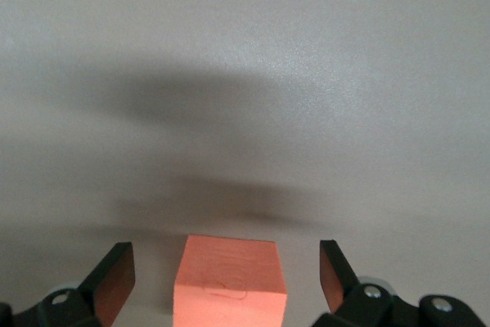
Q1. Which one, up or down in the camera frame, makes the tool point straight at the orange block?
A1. Down

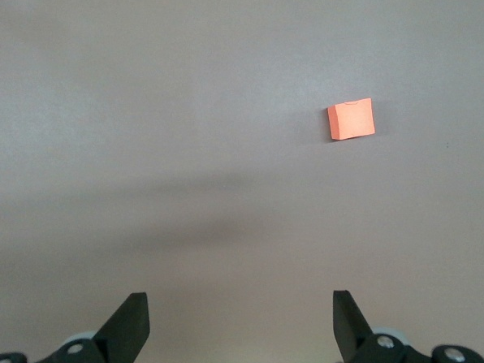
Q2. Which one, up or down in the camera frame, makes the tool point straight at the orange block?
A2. Up

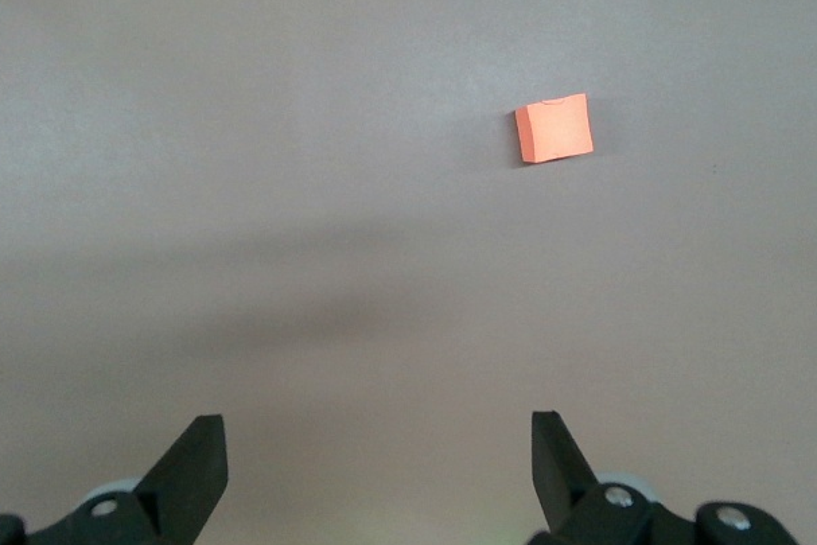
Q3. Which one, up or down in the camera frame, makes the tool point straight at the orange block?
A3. Up

